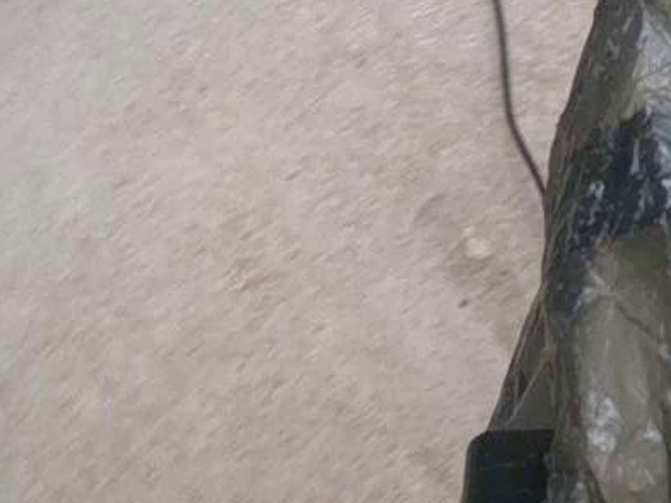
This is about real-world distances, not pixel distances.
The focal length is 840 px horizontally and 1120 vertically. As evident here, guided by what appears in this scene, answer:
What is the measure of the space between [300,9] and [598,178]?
28.77 inches

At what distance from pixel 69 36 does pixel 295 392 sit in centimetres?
44.9

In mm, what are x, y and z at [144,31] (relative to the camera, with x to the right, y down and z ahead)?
(-180, -160, 895)

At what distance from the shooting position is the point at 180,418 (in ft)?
2.131

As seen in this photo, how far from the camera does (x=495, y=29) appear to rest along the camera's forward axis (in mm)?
732

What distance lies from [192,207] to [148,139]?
0.315 feet

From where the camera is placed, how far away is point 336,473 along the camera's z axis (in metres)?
0.578

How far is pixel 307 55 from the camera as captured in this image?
79.6 cm

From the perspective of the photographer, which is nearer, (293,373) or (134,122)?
(293,373)

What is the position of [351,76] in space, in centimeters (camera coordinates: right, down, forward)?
(1.7, -11.4, 76.0)

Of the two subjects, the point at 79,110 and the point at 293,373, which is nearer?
the point at 293,373

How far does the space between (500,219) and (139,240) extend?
0.312m

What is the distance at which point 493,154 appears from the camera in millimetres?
662

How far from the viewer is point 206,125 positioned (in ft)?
2.610

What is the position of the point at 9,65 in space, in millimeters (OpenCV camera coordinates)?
(-313, -135, 926)

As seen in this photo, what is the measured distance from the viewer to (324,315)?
0.640m

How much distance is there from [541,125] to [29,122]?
1.610 feet

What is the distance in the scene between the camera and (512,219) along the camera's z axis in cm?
62.2

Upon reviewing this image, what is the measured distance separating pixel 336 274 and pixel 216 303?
0.325ft

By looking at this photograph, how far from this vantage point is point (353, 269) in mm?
652

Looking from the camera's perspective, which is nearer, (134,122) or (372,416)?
(372,416)
